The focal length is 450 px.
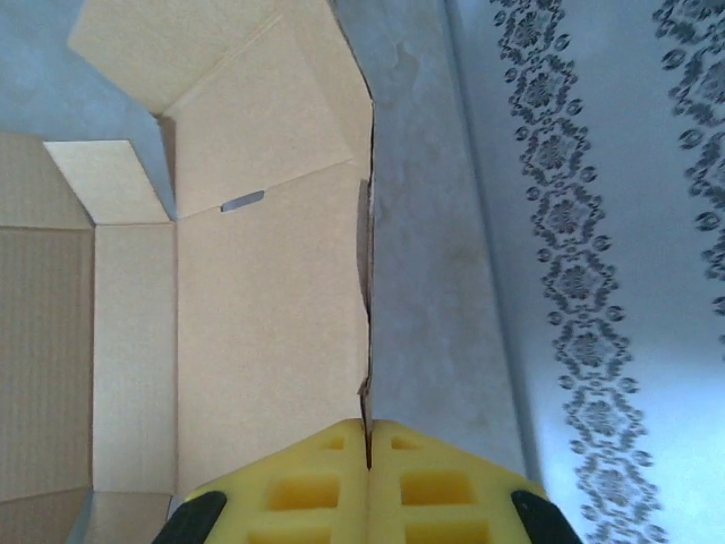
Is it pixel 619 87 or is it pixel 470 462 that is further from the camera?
pixel 619 87

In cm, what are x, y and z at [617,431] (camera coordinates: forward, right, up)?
(37.3, 21.6, -13.1)

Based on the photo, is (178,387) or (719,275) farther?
(719,275)

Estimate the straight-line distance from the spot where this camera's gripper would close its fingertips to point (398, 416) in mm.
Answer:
279

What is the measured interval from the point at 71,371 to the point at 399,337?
230 millimetres

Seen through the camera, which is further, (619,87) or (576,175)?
(576,175)

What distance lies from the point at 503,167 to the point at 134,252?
1.142 feet

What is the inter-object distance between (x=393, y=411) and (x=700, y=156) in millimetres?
290

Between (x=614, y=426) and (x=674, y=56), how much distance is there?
0.956ft

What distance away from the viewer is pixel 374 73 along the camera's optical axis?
1.309 ft

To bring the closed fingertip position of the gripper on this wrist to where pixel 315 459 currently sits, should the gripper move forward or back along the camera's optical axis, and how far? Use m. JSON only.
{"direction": "back", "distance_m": 0.020}

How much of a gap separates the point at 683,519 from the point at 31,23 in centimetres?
56.4

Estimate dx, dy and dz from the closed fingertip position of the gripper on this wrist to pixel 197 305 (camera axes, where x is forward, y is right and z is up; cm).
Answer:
(13.0, -8.4, 2.1)

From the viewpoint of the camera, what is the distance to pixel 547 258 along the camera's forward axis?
41.5 cm

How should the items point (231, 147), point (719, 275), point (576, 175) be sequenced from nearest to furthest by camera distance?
1. point (231, 147)
2. point (719, 275)
3. point (576, 175)

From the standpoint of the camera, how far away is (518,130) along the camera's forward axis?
0.428 m

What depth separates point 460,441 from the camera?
0.388 m

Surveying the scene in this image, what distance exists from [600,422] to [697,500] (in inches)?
3.17

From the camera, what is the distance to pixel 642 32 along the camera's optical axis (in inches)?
13.04

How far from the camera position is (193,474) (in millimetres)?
224

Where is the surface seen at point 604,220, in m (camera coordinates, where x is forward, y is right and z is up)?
(0.368, 0.201, 0.047)

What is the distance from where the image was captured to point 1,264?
22.1cm

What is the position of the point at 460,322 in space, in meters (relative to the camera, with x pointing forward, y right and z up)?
(0.409, 0.089, -0.042)

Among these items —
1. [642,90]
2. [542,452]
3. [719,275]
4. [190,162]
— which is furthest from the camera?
[542,452]

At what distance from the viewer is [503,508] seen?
0.059 m

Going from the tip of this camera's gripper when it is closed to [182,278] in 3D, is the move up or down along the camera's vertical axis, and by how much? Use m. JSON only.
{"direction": "up", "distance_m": 0.035}

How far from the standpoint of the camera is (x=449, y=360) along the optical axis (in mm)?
395
